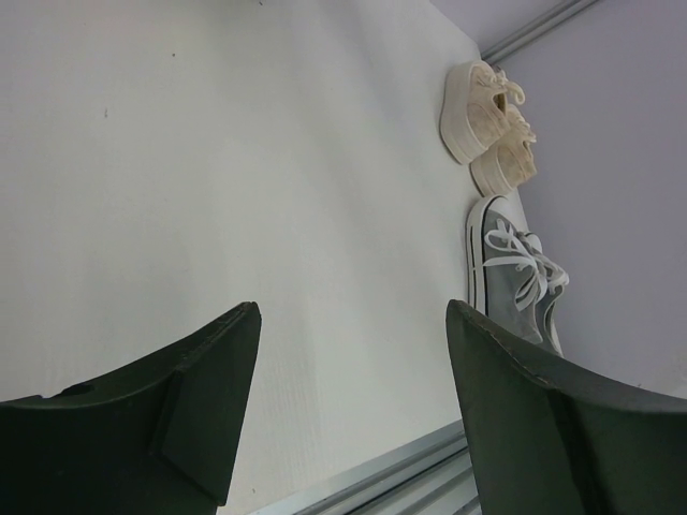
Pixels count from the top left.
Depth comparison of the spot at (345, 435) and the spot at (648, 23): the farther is the spot at (648, 23).
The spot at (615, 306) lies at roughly 761 mm from the camera.
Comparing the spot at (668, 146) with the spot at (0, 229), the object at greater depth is the spot at (668, 146).
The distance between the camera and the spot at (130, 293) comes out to 258 mm.
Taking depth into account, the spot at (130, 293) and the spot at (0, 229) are 73 mm apart.
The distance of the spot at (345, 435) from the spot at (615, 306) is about 645 mm.
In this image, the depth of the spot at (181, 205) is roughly 299 mm.
